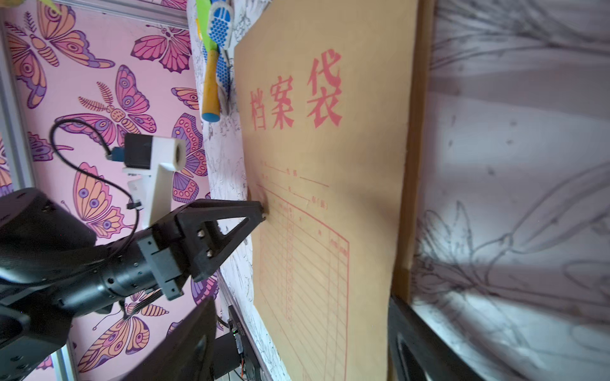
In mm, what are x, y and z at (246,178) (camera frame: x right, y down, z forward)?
(-72, -10, 294)

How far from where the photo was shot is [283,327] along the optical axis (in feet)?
0.794

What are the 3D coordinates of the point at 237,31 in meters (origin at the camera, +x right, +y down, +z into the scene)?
(-0.076, -0.177, 0.262)

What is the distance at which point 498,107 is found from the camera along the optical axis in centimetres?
6.8

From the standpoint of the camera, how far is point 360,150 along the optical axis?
115 millimetres

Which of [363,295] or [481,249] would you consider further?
[363,295]

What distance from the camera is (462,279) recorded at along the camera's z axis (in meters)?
0.084

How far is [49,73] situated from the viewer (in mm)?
513

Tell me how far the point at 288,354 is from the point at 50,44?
0.812 meters

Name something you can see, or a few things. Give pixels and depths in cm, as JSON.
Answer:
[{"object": "blue brush", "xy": [219, 23], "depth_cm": 26.6}]

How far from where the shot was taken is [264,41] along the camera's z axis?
193mm

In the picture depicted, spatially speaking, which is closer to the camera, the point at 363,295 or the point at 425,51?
the point at 425,51

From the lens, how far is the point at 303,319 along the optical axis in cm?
19.8

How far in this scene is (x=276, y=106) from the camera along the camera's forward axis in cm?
18.7

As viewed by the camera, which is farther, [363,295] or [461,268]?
[363,295]

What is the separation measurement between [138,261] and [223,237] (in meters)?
0.078

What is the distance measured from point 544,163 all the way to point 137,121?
30.66 inches

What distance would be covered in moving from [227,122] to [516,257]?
1.216 feet
